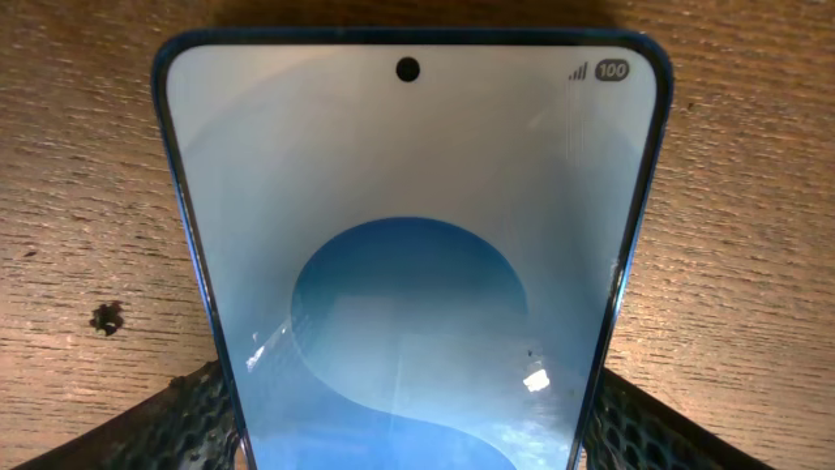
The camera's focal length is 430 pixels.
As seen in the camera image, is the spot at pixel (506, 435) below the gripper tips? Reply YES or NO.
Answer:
YES
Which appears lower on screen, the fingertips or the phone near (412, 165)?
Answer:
the fingertips
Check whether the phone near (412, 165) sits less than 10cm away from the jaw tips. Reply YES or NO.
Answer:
YES
